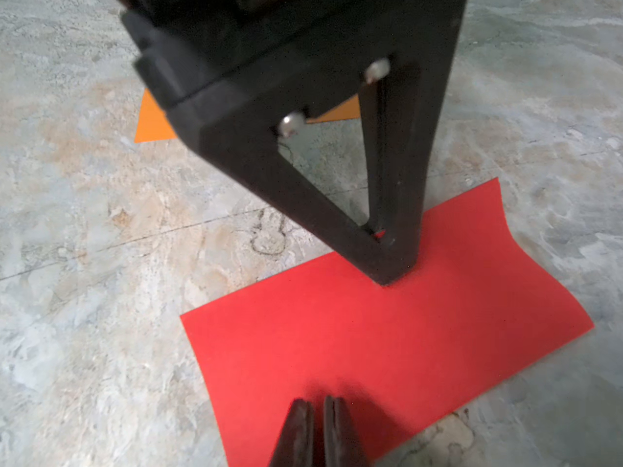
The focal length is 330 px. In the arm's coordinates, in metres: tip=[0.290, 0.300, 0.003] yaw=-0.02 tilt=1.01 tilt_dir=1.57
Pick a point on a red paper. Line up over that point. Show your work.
Red paper: pixel (367, 348)
Going straight down, the gripper lands at: (314, 425)
Offset right in the picture ≈ 0.018 m
Offset up in the picture ≈ 0.020 m
Picture right, in the arm's axes = (cos(yaw), sin(yaw)) = (cos(-0.02), sin(-0.02)) = (1.000, -0.020)
Picture up, in the arm's axes = (-sin(yaw), cos(yaw)) = (0.020, 1.000)
Move = offset right × picture right + offset up × picture up = 0.018 × (1.000, -0.020) + 0.020 × (0.020, 1.000) = (0.018, 0.020) m
Goal = tip + move = (0.290, 0.300) + (0.018, 0.020) = (0.308, 0.320) m
Length of the move = √(0.018² + 0.020²) = 0.027 m
Lined up already (within 0.02 m)? 0.027 ≥ 0.02, so no
